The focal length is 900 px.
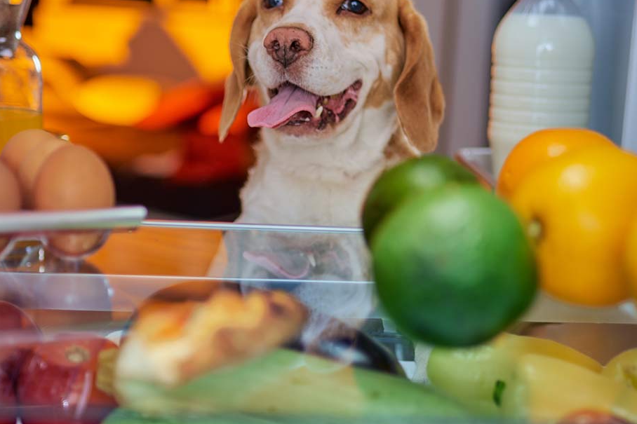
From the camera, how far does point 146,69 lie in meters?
1.34

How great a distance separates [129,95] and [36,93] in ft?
1.22

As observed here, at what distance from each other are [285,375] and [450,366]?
0.10 meters

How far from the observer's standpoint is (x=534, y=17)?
3.91 ft

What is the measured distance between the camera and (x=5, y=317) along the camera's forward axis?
0.55 metres

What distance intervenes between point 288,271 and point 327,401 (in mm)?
231

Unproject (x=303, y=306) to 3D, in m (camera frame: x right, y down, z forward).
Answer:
(-0.01, 0.06, 0.59)

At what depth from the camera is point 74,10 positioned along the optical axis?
1334 millimetres

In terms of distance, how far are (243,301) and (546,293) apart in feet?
0.61

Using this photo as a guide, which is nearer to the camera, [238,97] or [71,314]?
[71,314]

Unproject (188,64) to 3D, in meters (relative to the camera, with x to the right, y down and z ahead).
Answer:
(-0.19, -0.22, 1.33)

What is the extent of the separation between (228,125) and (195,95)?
0.07m

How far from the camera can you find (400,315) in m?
0.49

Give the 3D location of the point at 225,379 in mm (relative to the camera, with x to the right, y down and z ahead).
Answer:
(-48, 86, 464)

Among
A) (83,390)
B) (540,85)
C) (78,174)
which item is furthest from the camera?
(540,85)

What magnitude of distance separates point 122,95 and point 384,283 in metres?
0.95

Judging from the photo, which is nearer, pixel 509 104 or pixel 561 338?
pixel 561 338

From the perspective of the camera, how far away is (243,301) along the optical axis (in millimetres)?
563

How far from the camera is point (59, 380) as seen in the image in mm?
509

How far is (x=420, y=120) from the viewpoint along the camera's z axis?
1.27 metres

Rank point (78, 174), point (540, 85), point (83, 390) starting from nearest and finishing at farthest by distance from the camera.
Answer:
point (83, 390), point (78, 174), point (540, 85)

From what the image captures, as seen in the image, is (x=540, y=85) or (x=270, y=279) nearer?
(x=270, y=279)

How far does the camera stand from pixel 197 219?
4.44 feet
